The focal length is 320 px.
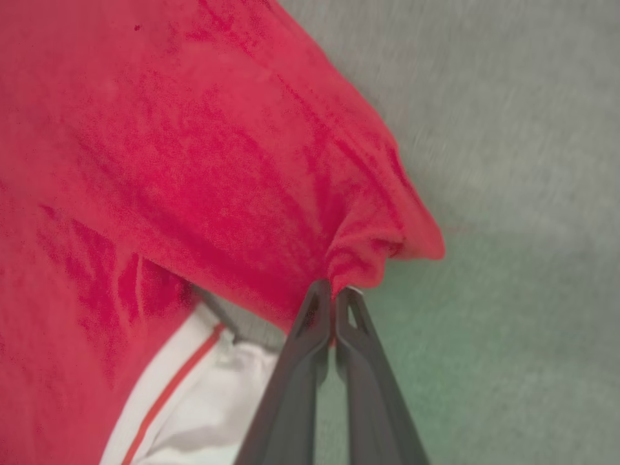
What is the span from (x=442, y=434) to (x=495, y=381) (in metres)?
0.031

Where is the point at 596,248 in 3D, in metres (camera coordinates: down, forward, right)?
(0.006, 0.113, 0.109)

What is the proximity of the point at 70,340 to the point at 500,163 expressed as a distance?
19.6cm

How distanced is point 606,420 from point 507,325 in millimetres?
57

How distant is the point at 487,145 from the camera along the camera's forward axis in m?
0.117

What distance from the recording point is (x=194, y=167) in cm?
12.7

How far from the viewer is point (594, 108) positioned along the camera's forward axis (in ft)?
0.371

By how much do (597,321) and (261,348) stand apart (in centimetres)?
13.1

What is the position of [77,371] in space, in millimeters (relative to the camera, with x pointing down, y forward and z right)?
(62, 143, -104)

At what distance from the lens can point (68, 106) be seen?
130mm

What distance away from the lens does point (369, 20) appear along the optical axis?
0.122 m

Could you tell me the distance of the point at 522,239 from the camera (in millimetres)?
116

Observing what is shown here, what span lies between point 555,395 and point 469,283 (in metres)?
0.057

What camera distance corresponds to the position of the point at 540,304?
11.6cm

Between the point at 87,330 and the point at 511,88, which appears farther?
the point at 87,330

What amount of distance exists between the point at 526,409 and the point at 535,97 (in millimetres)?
122

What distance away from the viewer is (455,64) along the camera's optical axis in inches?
4.66

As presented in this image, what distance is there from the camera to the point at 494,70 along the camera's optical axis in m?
0.117

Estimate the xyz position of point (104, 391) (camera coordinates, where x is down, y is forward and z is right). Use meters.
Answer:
(0.070, 0.142, -0.091)

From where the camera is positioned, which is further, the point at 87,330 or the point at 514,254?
the point at 87,330

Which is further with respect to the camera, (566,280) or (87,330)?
(87,330)
